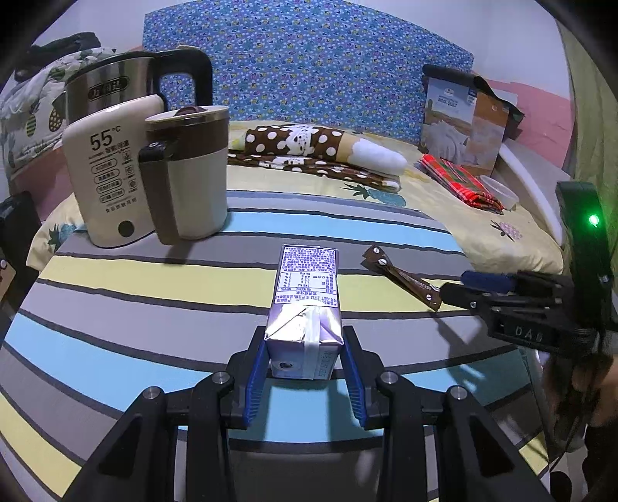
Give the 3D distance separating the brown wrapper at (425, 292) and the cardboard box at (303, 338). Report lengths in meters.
0.158
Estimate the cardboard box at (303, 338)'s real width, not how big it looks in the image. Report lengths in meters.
0.034
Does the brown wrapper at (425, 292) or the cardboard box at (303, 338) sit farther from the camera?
brown wrapper
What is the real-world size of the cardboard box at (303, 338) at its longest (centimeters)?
8.0
